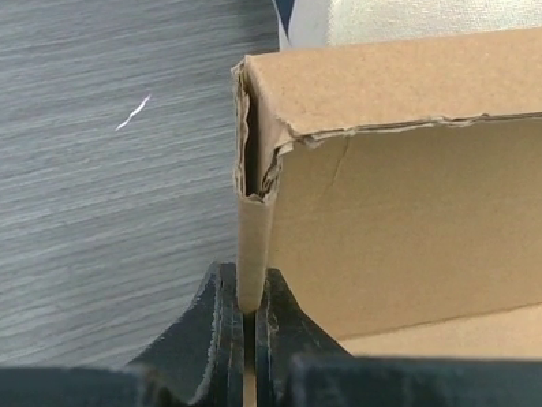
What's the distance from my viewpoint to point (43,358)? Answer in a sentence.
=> The estimated depth of point (43,358) from the camera is 20.5 cm.
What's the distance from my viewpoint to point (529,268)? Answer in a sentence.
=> The estimated depth of point (529,268) from the camera is 18.8 cm.
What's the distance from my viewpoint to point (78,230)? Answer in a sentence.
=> The estimated depth of point (78,230) from the camera is 23.0 cm.
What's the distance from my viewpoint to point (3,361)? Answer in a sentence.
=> The estimated depth of point (3,361) from the camera is 20.4 cm.
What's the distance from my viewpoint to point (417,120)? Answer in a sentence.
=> The estimated depth of point (417,120) from the camera is 9.2 cm.
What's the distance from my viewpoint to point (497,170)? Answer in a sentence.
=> The estimated depth of point (497,170) from the camera is 14.2 cm.
